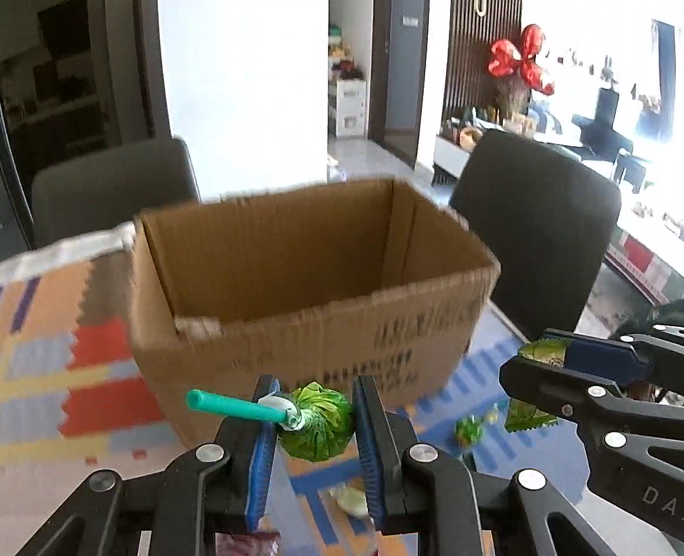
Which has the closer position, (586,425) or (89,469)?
(586,425)

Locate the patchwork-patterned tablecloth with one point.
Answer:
[3,399]

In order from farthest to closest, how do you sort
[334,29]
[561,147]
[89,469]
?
[334,29]
[561,147]
[89,469]

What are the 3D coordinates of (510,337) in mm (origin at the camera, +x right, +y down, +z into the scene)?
(195, 66, 381)

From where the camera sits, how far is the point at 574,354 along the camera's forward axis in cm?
14.1

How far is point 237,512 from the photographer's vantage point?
0.199 ft

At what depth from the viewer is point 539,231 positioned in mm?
654

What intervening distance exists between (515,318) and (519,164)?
1.094 feet

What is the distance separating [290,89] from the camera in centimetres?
121.7

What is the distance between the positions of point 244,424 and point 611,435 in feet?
0.366

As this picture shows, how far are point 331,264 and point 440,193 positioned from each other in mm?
2363

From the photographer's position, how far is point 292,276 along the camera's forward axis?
351 mm

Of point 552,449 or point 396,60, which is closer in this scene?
point 552,449

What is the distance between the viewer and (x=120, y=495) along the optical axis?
57mm

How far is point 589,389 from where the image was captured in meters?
0.108

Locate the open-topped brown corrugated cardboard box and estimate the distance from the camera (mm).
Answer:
[313,300], 382 mm

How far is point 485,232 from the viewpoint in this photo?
0.760 meters

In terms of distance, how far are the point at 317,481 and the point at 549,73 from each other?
284.4 cm

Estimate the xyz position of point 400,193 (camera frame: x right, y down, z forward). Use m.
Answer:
(0.055, -0.079, 0.326)
